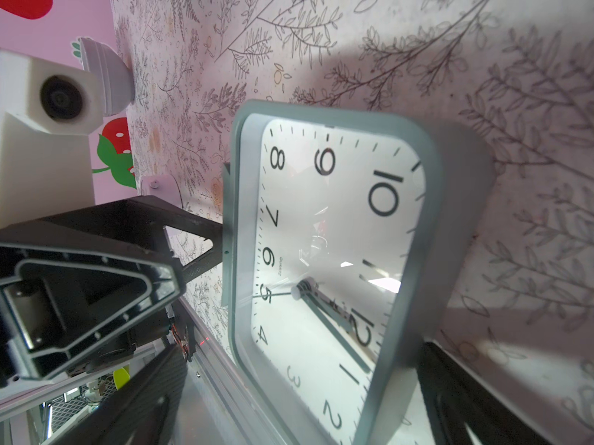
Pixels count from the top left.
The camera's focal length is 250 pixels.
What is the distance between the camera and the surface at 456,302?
0.096 m
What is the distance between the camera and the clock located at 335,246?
0.110 m
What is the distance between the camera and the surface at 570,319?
0.072 m
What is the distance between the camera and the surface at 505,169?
0.078 m
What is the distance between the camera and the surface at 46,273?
0.106 m
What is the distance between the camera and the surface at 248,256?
0.141 m
